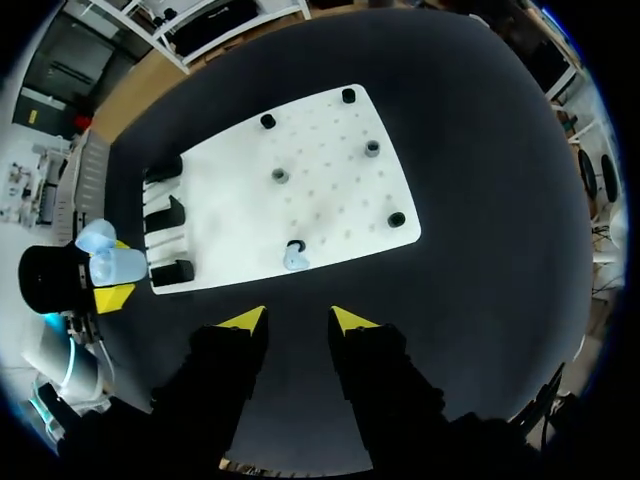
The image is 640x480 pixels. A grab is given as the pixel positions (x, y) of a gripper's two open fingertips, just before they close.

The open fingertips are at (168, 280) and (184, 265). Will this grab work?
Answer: No

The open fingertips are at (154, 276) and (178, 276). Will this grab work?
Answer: No

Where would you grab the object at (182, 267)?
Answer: [[174, 253], [182, 293]]

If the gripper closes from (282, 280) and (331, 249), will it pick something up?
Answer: Yes

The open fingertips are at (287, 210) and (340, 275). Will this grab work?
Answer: No

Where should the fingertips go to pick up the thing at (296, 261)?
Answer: [[279, 261], [323, 243]]

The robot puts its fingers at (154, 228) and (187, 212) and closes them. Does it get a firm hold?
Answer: No

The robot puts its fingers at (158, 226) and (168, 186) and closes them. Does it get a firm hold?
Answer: No

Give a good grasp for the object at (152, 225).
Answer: [[151, 235], [198, 200]]

